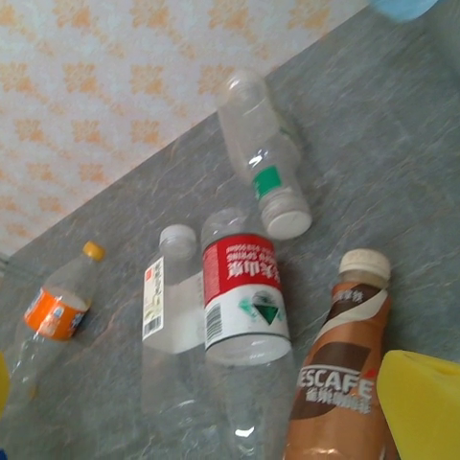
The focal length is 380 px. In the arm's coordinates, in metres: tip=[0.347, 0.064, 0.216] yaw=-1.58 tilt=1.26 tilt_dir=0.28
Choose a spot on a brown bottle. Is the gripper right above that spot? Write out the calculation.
Brown bottle: pixel (337, 422)
Where the gripper would land: (435, 459)
Gap right in the picture: about -0.027 m
Gap up in the picture: about 0.014 m
Picture right, in the arm's axes = (cos(yaw), sin(yaw)) = (cos(-1.58), sin(-1.58)) = (-0.009, -1.000)
Picture up, in the arm's axes = (-sin(yaw), cos(yaw)) = (1.000, -0.009)
Move = gap right * picture right + gap up * picture up = -0.027 * (-0.009, -1.000) + 0.014 * (1.000, -0.009) = (0.014, 0.027) m
Target = tip + move = (0.347, 0.064) + (0.014, 0.027) = (0.361, 0.091) m
Length of the move = sqrt(0.014^2 + 0.027^2) = 0.030 m
Lined up (within 0.02 m)? 0.030 >= 0.02, so no
